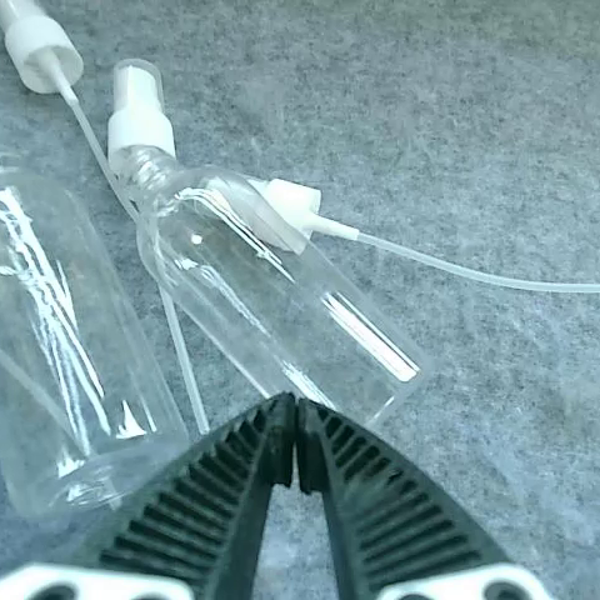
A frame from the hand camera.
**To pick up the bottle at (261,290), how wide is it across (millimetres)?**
50

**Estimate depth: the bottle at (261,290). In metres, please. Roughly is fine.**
0.19

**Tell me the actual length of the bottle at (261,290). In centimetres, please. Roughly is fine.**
12

